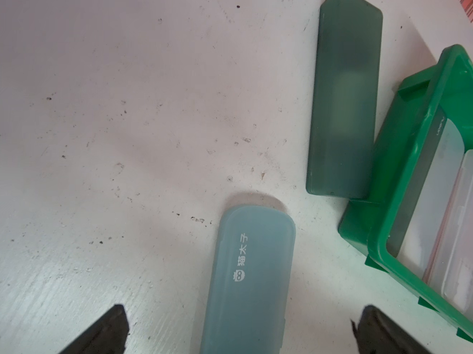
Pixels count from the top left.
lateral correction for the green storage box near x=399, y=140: right
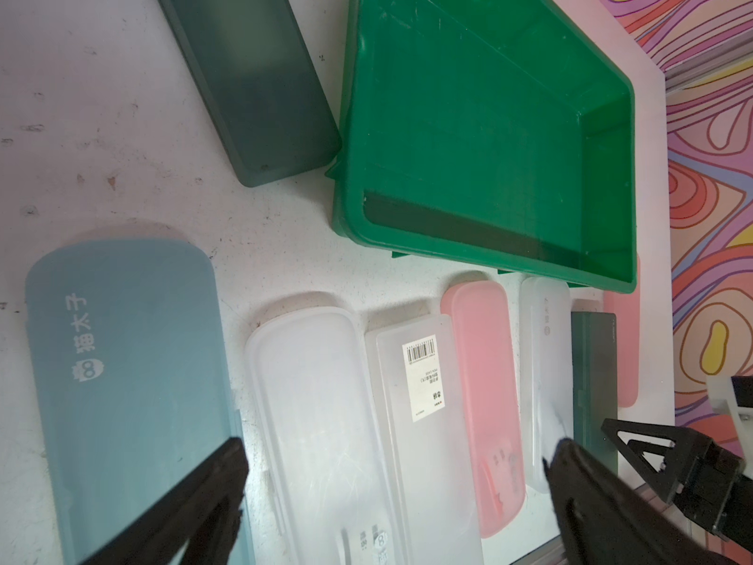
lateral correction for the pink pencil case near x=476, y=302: right
